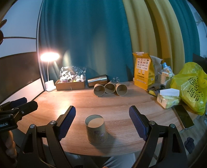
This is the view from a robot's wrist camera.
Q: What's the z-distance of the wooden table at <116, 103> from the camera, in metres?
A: 0.417 metres
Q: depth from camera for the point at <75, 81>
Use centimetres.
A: 59.6 centimetres
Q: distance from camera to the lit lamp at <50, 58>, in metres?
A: 0.525 metres
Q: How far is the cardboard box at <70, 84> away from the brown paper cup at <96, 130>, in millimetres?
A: 492 millimetres
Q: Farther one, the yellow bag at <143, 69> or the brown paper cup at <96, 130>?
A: The yellow bag
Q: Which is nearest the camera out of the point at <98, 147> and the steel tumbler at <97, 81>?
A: The point at <98, 147>
